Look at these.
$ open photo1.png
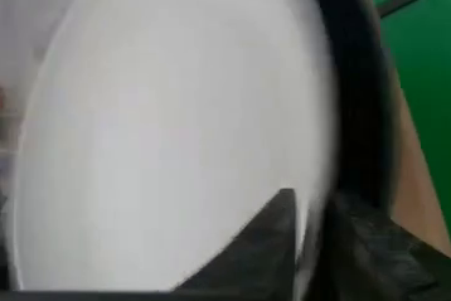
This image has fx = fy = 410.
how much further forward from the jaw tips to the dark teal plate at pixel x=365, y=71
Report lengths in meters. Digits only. 0.016
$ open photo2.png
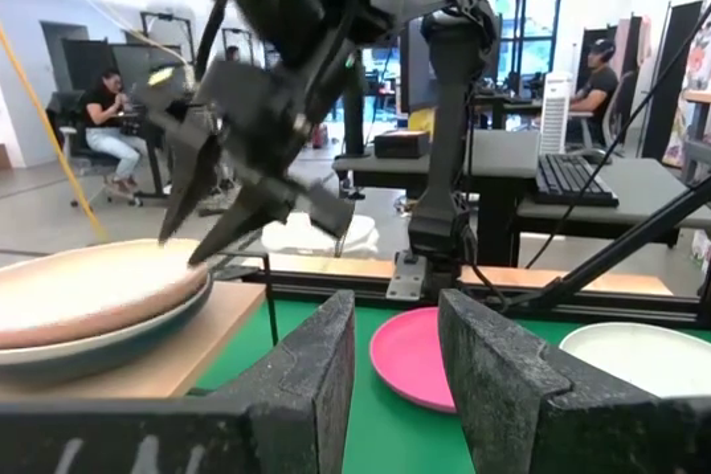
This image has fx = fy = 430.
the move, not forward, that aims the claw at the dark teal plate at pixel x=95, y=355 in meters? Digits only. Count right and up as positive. -0.175, -0.104
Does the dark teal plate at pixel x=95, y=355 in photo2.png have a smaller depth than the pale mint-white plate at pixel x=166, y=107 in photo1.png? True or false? false
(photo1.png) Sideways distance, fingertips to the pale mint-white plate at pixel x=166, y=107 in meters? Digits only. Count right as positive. -0.061
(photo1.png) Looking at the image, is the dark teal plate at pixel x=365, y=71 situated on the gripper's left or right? right
